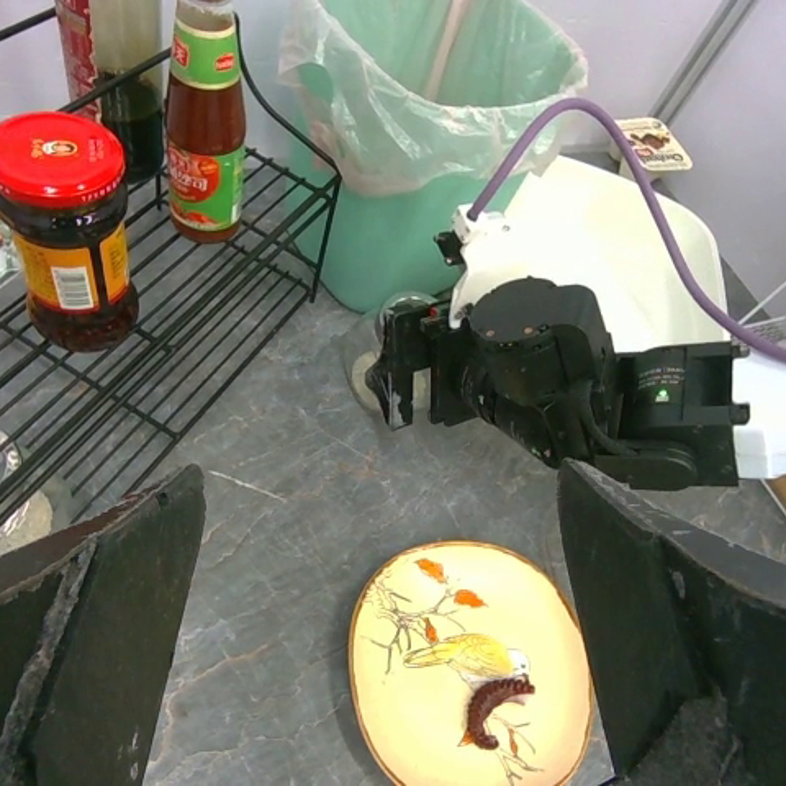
Checking: how far is the sauce bottle at (x=205, y=90) from my camera right now?
about 39.0 cm
Teleop here, how wide is the red-lidded jar at (x=53, y=164) so I can set the jaws?
about 5.6 cm
How long is the red-lidded jar at (x=53, y=164)?
about 14.2 cm
